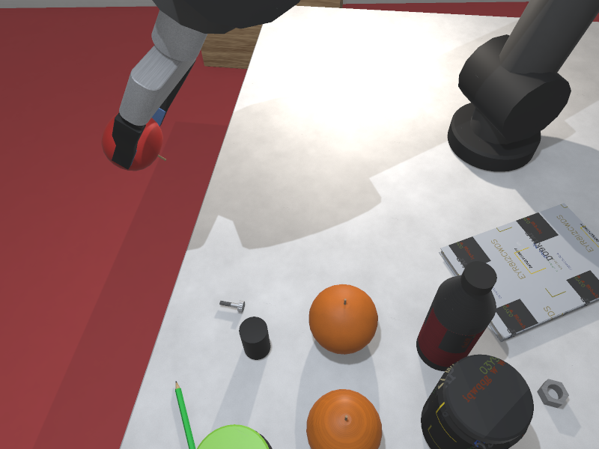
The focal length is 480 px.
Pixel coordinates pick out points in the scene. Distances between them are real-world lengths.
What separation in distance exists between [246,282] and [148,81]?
32.3 cm

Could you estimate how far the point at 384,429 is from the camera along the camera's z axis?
53.2 cm

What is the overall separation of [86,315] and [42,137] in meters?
0.990

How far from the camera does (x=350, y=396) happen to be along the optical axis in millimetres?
491

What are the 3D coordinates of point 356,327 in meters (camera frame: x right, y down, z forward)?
(0.063, 0.114, 0.533)

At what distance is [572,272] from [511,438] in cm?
30.6

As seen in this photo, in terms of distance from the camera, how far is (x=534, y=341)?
590 millimetres

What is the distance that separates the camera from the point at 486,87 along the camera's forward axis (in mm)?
688

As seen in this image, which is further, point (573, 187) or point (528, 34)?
point (573, 187)

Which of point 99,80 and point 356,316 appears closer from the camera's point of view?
point 356,316

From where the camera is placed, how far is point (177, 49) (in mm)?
411

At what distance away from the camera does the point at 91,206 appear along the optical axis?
1.922 m

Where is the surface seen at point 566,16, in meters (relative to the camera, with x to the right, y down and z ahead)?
(0.330, -0.257, 0.593)

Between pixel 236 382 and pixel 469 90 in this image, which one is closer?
pixel 236 382

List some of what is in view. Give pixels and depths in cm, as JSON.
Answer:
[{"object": "nut", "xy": [557, 388], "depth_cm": 54.8}, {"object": "book", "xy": [534, 268], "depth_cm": 63.9}, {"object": "bottle", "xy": [457, 316], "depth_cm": 47.2}, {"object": "bolt", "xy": [238, 306], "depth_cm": 61.2}]

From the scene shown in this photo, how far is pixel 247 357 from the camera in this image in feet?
1.921

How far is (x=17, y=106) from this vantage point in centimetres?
230.8

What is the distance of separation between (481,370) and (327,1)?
78.40 inches
